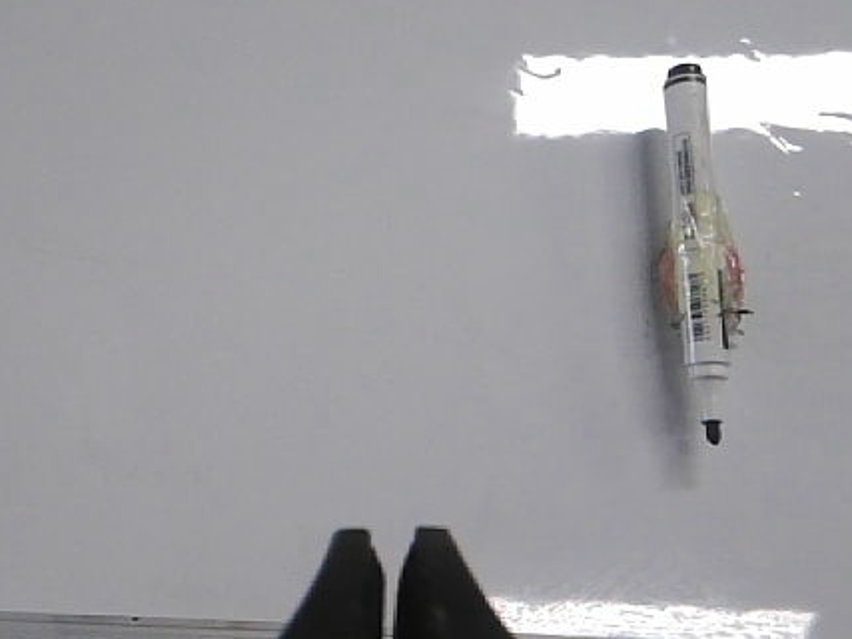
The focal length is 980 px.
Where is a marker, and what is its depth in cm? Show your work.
Position in the image: (701, 270)
Endpoints: (664, 82), (723, 387)
Apparent span = √((723 − 664)² + (387 − 82)²) = 311 px
Real span ≈ 11.6 cm
Distance = focal length × real span / apparent span = 980 × 11.6 / 311 = 36.6 cm
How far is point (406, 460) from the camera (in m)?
0.34
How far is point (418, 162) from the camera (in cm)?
37.5
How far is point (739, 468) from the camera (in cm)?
33.7
